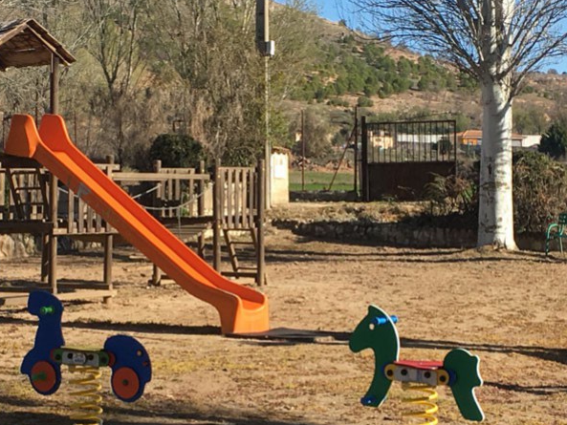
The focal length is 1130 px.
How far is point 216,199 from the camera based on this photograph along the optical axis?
15.1 m

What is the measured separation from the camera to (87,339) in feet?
36.0

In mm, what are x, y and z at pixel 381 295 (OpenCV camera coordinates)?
(1285, 1098, 14910)

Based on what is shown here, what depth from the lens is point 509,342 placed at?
1098cm

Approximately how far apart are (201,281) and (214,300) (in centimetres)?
62

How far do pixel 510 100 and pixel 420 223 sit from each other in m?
4.24

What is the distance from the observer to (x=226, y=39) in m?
31.1

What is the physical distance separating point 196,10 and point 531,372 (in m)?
31.2

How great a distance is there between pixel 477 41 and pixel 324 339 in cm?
1037

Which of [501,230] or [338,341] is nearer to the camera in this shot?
[338,341]

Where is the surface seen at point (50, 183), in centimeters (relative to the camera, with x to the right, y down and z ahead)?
(-279, -34, 1343)

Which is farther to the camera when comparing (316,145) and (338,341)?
(316,145)

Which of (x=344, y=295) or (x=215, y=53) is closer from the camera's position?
(x=344, y=295)

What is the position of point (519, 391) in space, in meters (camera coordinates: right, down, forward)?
(1.79, 1.36, 8.60)

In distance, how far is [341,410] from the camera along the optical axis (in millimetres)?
7845

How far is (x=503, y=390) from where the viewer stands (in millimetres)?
8618

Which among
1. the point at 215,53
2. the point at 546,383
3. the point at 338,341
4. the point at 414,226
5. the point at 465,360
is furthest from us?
the point at 215,53

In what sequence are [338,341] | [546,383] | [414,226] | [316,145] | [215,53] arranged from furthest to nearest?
[316,145], [215,53], [414,226], [338,341], [546,383]

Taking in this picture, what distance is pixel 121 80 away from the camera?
47111 millimetres

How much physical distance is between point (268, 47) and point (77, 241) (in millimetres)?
6199

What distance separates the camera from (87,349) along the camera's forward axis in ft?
22.6

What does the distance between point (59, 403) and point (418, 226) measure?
1637 cm

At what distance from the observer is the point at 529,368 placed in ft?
31.6
